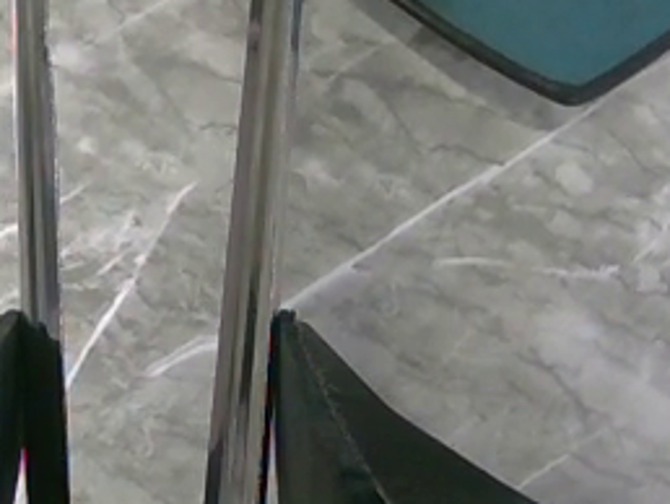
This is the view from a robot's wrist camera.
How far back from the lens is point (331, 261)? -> Roughly 10.1 in
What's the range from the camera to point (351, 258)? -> Roughly 10.1 in
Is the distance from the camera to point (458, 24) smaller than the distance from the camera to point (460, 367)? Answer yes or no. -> Yes
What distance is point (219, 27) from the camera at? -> Roughly 9.5 in
